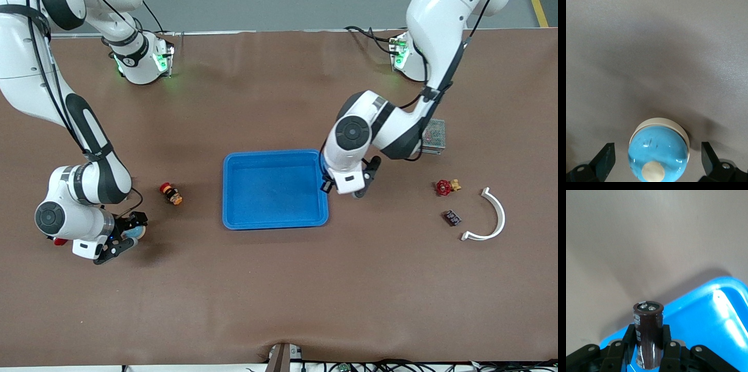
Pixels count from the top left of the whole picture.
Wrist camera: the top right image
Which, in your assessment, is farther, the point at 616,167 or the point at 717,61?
the point at 616,167

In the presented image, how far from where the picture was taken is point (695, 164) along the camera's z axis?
0.159 meters

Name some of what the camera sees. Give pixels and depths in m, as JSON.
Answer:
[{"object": "blue bell", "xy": [659, 151], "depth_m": 0.126}]

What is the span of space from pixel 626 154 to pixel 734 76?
0.145m

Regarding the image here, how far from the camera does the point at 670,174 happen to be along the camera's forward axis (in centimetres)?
12.7

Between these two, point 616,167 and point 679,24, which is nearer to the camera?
point 679,24

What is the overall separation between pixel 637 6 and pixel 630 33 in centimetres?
2.5

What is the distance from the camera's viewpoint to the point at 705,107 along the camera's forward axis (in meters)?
0.144

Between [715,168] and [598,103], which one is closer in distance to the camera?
[715,168]

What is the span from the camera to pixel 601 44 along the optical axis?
151 millimetres

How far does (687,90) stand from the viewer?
14.4 cm

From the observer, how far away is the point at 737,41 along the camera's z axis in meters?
0.125

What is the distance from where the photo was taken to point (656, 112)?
0.155 m

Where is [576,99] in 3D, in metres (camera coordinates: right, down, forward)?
(-0.090, 0.010, 0.170)

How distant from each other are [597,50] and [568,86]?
0.177 feet

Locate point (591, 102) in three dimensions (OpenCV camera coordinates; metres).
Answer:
(-0.073, 0.012, 0.167)

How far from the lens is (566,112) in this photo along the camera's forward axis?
0.177m
